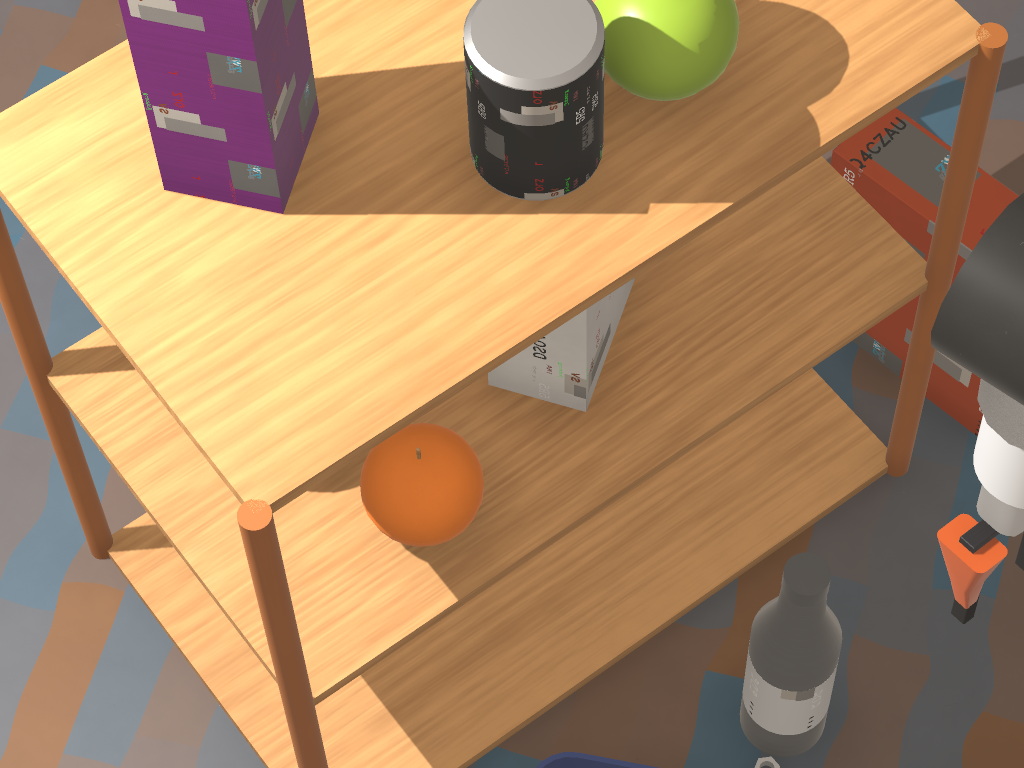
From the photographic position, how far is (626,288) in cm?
170.0

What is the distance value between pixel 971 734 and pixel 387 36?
26.80 inches

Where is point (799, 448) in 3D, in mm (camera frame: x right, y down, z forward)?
(212, 48, 1949)

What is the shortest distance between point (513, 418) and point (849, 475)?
36.3 centimetres

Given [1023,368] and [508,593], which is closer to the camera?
[1023,368]

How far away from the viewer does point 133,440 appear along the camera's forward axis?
5.489ft

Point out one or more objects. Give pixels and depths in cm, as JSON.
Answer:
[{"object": "can", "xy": [535, 94], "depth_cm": 136.2}]

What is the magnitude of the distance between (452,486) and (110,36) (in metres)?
0.741

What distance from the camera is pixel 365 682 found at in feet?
6.112

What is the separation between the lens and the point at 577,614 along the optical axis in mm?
1886

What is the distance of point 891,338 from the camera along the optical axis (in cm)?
195.7

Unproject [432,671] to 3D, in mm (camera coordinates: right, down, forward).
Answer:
(-56, 203, 1866)

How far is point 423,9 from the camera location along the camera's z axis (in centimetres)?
152.0

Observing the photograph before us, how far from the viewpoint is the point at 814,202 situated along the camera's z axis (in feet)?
5.749

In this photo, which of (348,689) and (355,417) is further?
(348,689)

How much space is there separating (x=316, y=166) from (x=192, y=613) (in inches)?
20.75

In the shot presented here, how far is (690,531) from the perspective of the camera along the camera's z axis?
1917 millimetres

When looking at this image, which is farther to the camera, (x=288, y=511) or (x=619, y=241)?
(x=288, y=511)
